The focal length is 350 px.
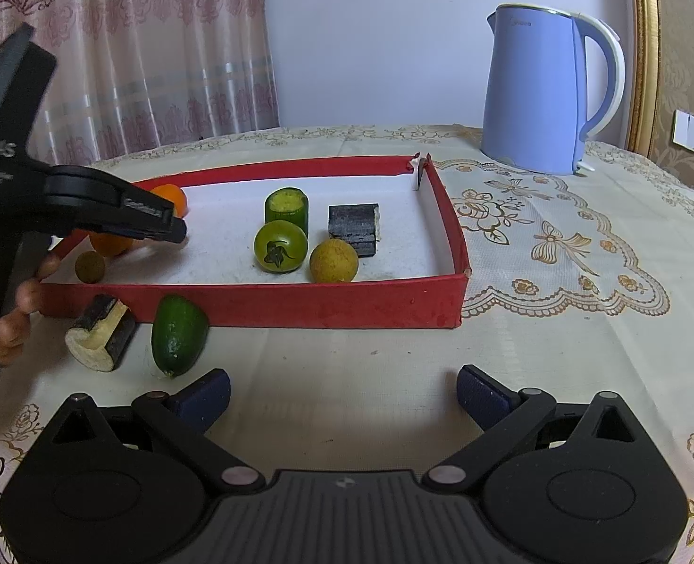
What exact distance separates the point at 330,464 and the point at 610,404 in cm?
10.2

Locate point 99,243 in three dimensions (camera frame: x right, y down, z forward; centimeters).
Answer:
(-20.8, -3.3, 24.5)

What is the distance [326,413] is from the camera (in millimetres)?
146

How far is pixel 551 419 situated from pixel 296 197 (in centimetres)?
21.5

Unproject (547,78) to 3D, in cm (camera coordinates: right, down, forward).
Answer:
(24.9, -25.4, 33.5)

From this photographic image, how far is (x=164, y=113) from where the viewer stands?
88.2 centimetres

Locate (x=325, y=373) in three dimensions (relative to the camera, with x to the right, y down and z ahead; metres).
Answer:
(-0.010, 0.043, 0.164)

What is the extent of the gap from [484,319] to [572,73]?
375 mm

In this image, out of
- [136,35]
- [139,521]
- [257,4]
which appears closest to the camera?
[139,521]

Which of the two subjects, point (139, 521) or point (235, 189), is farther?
point (235, 189)

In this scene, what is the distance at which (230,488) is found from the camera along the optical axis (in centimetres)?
5.2

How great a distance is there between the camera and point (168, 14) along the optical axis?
2.404ft

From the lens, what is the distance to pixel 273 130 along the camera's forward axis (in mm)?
601

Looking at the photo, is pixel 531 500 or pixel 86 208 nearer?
pixel 531 500

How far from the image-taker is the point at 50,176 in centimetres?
11.3

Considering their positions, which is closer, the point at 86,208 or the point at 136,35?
the point at 86,208

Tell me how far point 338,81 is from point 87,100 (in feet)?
2.661

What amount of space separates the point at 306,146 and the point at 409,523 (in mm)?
516

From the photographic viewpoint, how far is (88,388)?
0.500 ft

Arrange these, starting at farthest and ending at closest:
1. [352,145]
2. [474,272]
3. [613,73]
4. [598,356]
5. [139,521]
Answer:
[352,145] → [613,73] → [474,272] → [598,356] → [139,521]

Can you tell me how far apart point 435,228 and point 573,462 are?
0.215 meters

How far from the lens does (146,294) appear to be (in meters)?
0.173

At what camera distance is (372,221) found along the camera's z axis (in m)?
0.221
